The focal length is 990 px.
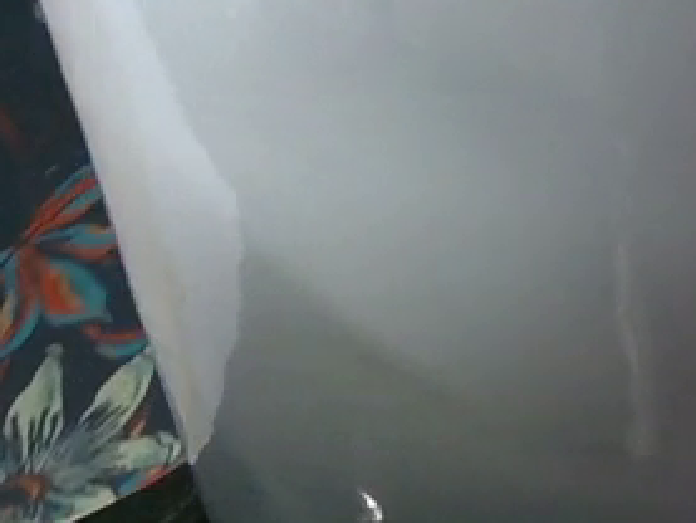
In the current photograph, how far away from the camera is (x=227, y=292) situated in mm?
76

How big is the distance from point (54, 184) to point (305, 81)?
16.5 centimetres

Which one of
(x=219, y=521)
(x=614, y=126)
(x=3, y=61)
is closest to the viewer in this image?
(x=614, y=126)

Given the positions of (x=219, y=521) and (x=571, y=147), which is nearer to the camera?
(x=571, y=147)

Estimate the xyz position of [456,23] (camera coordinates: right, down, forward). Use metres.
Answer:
(0.007, -0.015, 0.061)

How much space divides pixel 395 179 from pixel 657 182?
0.018 m

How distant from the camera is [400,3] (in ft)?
0.201

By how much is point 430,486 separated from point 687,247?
0.027 metres

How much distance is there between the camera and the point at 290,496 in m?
0.084

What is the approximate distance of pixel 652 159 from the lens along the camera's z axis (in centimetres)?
6.4

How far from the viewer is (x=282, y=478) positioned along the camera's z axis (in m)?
0.084

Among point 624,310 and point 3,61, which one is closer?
point 624,310

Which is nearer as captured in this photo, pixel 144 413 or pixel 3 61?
pixel 3 61

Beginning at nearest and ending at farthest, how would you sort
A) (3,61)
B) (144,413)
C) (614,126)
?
(614,126), (3,61), (144,413)

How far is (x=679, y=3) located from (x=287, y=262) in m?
0.032

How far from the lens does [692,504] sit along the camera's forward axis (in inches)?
3.07

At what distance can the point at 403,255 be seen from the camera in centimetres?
6.8

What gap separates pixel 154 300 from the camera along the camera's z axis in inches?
3.37

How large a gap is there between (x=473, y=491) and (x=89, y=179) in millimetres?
169

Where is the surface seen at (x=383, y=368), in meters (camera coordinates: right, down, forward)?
(0.003, 0.008, 0.073)

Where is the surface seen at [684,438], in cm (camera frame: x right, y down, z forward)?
(2.7, 1.4, 7.5)

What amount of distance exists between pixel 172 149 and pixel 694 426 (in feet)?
0.147

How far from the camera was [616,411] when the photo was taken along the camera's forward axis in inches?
2.85
